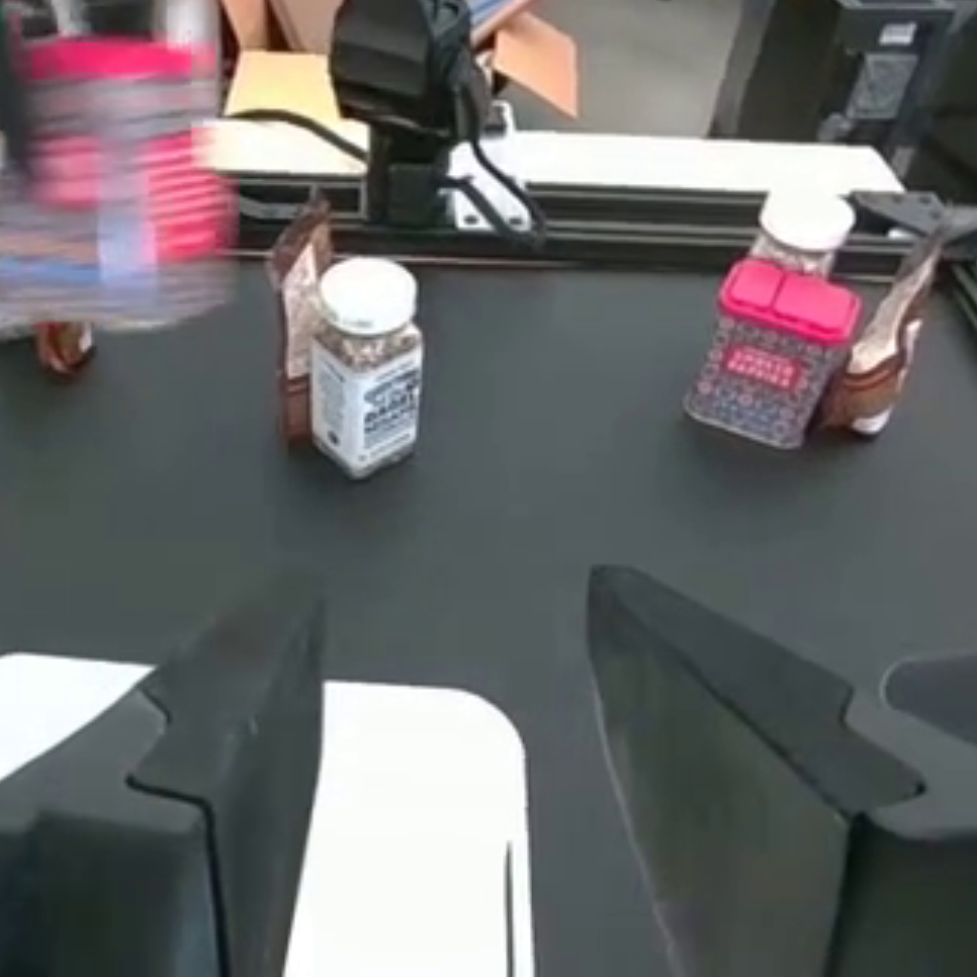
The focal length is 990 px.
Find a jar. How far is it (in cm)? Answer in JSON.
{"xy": [365, 386], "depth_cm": 46.9}
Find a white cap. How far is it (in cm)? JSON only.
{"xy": [365, 283], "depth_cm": 46.0}
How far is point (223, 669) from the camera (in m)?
0.078
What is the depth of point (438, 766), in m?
0.316
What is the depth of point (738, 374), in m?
0.528
